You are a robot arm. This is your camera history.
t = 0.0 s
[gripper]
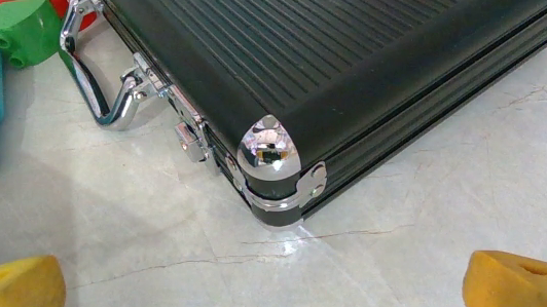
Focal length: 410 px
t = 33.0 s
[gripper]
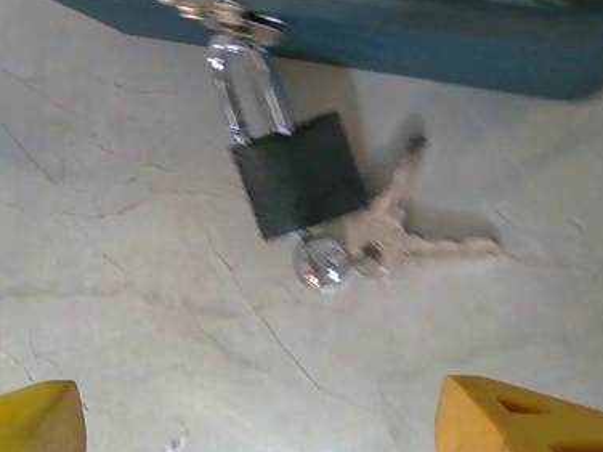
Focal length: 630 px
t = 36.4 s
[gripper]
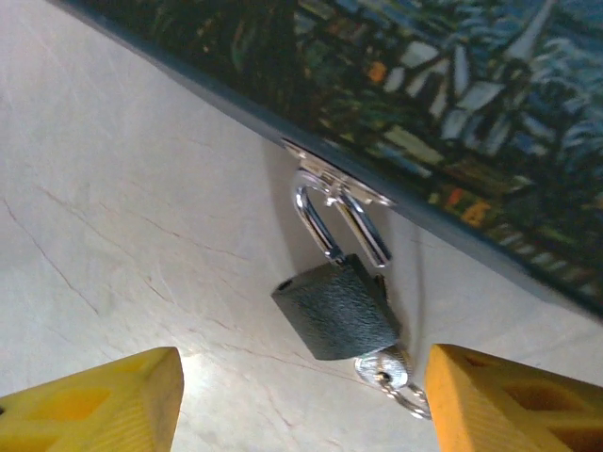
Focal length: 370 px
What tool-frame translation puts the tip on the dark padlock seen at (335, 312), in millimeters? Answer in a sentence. Along the gripper's own axes, the dark padlock seen at (335, 312) is offset from the fingertips by 9 mm to the right, 5 mm up and 15 mm forward.
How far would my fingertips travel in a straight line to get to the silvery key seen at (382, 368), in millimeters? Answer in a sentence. The straight-line distance between the gripper tips and the silvery key seen at (382, 368) is 41 mm.
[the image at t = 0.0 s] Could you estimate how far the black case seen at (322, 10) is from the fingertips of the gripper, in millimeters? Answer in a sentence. The black case seen at (322, 10) lies roughly 107 mm from the fingertips.
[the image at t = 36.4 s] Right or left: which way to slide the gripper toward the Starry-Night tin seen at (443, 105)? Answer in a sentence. To line up with the Starry-Night tin seen at (443, 105), the gripper must shift right.
